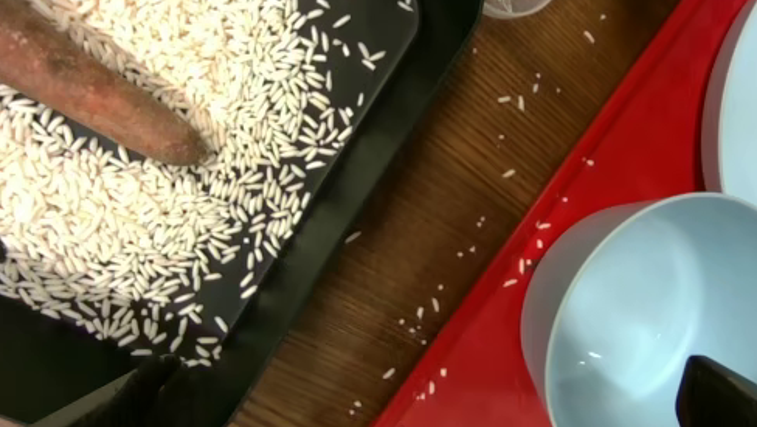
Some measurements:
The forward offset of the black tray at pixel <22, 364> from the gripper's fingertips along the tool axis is 4.5 centimeters.
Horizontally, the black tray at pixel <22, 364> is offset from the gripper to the left.
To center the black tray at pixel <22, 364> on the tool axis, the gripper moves 12.7 centimeters left and 3.9 centimeters down.
